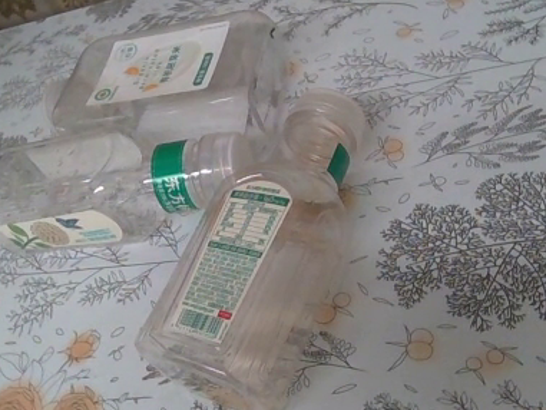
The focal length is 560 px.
Query: Is the point at (314, 136) less than 200 mm from the camera?
Result: No
Query: Which is further into the scene, the point at (287, 306) or the point at (144, 128)? Answer in a sentence.
Result: For the point at (287, 306) versus the point at (144, 128), the deeper object is the point at (144, 128).
Query: Estimate the distance from the camera to the point at (164, 227). Answer in a sentence.
Result: In this image, the depth of the point at (164, 227) is roughly 337 mm.
